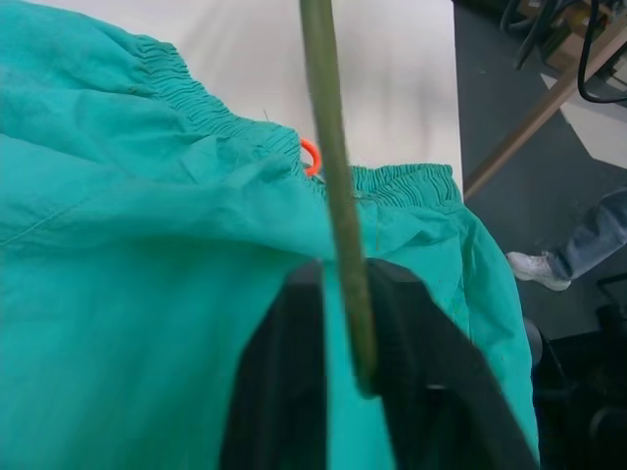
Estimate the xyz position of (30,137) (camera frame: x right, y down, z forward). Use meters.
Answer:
(-0.116, -0.041, 0.157)

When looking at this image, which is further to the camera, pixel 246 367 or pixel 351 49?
pixel 351 49

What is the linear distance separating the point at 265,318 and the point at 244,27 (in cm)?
29.6

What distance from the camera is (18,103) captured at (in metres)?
0.158

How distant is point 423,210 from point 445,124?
0.146 m

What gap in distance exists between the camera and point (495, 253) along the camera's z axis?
0.212 m

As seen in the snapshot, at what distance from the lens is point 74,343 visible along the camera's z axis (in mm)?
136

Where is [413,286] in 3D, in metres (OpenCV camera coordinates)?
(0.020, 0.010, 0.077)

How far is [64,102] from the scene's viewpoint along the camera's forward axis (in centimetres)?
16.5

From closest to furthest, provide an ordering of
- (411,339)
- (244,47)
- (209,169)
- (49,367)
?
(411,339) → (49,367) → (209,169) → (244,47)

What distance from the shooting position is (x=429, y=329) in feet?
0.225

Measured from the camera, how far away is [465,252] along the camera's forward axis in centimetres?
21.9

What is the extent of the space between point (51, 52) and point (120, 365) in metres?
0.154

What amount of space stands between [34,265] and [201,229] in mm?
60

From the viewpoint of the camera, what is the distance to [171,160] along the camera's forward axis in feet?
0.584

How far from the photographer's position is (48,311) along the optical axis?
5.35 inches

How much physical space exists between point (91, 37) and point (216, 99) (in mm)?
66

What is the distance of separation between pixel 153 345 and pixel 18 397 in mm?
43

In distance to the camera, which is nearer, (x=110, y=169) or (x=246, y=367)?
(x=246, y=367)

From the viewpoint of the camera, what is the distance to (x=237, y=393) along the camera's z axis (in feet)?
0.210

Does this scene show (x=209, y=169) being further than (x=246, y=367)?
Yes

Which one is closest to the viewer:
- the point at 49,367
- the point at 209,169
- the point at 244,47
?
the point at 49,367

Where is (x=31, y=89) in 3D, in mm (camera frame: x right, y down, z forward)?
(-120, -64, 164)
